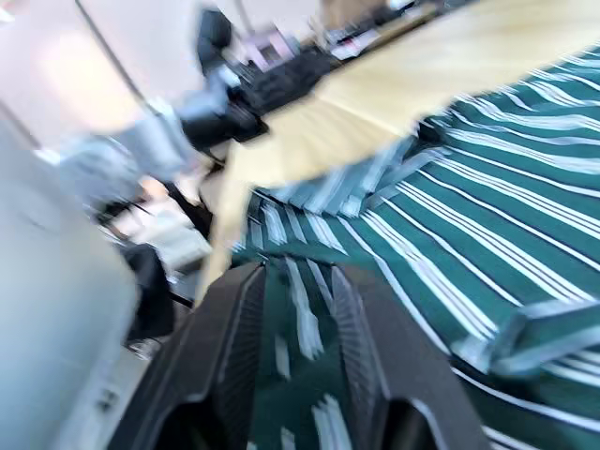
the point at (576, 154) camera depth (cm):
16.5
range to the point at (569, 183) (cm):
15.2
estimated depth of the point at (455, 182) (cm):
19.6
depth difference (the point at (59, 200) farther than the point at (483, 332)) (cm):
6.0
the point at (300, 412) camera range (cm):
12.1
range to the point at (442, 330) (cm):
12.5
